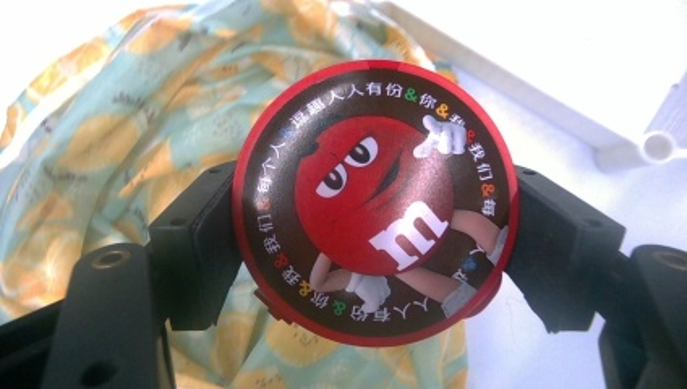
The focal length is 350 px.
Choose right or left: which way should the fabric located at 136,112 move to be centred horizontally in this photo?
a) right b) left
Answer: a)
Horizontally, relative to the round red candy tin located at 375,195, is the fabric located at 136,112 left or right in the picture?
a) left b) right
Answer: a)
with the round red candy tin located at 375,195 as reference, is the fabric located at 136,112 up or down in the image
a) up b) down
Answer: a)
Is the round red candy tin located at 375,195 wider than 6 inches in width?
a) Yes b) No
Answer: b)
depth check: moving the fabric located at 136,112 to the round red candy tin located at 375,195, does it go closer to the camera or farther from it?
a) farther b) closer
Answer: b)
